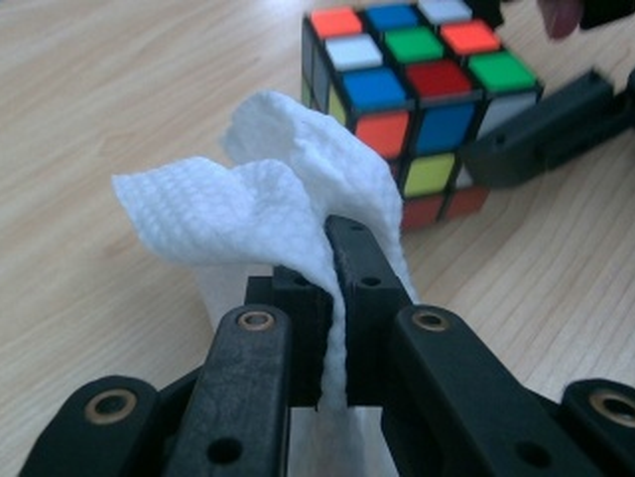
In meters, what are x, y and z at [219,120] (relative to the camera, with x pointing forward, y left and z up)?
(0.229, 0.053, 0.064)

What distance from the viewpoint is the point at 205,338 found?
0.161 metres

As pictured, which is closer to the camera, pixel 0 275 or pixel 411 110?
pixel 411 110

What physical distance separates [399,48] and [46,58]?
9.40 inches

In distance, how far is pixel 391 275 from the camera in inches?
3.23

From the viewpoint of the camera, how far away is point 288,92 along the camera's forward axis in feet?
0.800

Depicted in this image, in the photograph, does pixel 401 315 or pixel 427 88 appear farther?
pixel 427 88

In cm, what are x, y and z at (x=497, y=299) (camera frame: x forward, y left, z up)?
(17.7, -7.1, -2.4)

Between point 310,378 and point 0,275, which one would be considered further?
point 0,275

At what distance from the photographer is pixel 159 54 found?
0.261 m

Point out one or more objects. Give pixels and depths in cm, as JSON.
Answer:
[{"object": "colour cube", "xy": [413, 110], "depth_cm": 11.7}, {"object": "white wipe", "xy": [253, 209], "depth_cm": 9.0}]

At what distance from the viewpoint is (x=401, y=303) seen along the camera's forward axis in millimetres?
78

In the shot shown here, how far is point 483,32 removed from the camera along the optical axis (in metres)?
0.138

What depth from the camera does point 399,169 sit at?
0.136 meters

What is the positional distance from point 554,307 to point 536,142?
0.266ft

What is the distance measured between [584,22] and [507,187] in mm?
88

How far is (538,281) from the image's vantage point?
18.3 centimetres

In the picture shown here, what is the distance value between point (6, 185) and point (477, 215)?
22.4 cm
